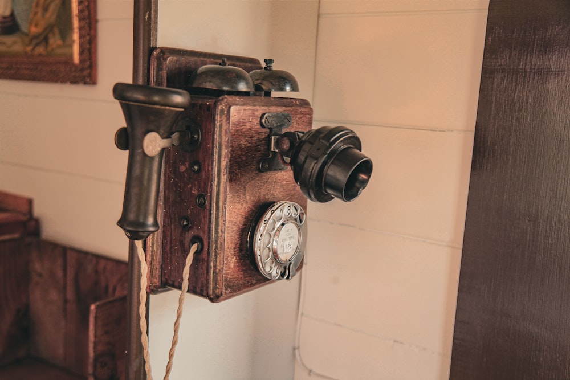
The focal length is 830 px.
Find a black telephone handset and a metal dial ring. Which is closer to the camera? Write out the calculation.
Black telephone handset: pixel (142, 150), depth ≈ 69.9 cm
Metal dial ring: pixel (280, 240), depth ≈ 81.6 cm
Compare the depths: 69.9 < 81.6
Closer to the camera: black telephone handset
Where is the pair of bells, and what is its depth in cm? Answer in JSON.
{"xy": [243, 78], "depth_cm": 76.9}
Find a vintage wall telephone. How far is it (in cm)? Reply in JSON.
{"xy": [227, 171], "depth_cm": 75.6}
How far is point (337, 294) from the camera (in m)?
1.051
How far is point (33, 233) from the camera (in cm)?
104.3
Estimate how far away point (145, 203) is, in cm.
70.8
